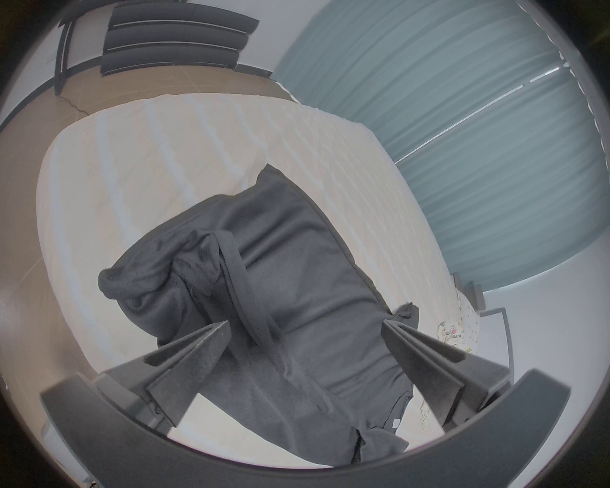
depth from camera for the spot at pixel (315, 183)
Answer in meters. 0.315
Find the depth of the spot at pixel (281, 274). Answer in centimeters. 19.7
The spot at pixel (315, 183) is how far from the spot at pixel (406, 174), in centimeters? 135.3
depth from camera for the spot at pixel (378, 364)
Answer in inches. 9.5
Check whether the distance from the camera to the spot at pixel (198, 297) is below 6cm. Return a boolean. False
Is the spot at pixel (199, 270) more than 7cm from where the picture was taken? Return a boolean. True
